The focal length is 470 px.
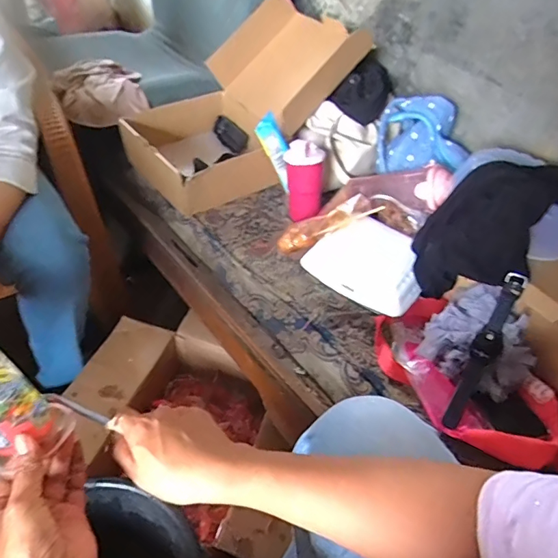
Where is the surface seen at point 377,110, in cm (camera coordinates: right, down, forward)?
(20.1, -34.2, 95.4)

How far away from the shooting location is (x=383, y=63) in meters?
1.02

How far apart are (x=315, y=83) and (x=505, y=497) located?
74.8cm

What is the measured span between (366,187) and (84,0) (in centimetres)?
119.4

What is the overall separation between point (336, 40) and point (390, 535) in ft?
2.85

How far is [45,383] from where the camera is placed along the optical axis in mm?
899

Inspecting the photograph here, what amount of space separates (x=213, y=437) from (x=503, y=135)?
0.80 metres

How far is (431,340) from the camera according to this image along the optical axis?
65.2 centimetres

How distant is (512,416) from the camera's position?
24.19 inches

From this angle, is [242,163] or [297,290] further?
[242,163]

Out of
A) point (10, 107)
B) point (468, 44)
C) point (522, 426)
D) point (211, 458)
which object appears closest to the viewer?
point (211, 458)

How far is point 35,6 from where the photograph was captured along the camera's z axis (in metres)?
2.28

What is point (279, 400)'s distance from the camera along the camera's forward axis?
2.452 feet

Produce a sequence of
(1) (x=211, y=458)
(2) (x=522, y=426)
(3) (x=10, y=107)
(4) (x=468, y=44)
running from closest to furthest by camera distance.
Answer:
(1) (x=211, y=458), (2) (x=522, y=426), (3) (x=10, y=107), (4) (x=468, y=44)

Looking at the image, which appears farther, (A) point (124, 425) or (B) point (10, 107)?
(B) point (10, 107)

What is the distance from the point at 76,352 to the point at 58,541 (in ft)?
1.87

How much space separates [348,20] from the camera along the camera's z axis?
3.450 feet

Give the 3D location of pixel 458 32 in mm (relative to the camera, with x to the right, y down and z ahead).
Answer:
(321, -441, 841)

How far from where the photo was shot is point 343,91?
923 mm

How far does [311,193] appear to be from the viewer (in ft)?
2.86

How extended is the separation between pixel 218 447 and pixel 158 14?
1203 mm

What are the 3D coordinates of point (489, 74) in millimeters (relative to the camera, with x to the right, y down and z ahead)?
(381, -370, 852)

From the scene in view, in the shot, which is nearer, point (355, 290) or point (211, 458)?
point (211, 458)
